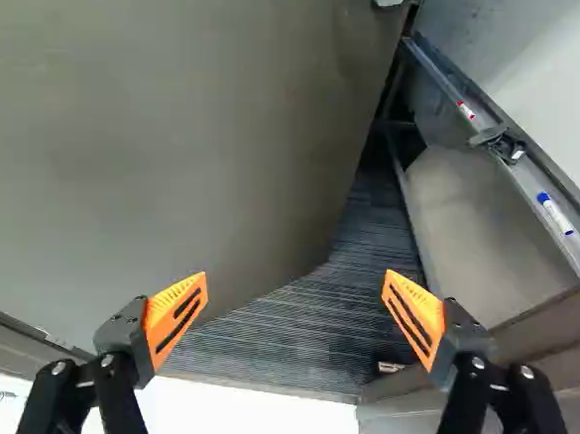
1. How far away does the surface at (471, 386) sit from the point where this was shot?
about 0.092 m
2. Which is further off, the ledge @ (524, 174) or the marker @ (557, 215)?
the ledge
3. Between the surface at (248, 349) and the marker @ (557, 215), what's the distance?
about 0.994 m
4. For the surface at (248, 349) and the surface at (420, 63), which is farther from the camera?
the surface at (420, 63)
5. The surface at (156, 25) closer than the surface at (233, 38)? Answer yes or no.
yes
6. Is the surface at (247, 100) nearer to the camera than the surface at (360, 196), or the other way round?
the surface at (247, 100)
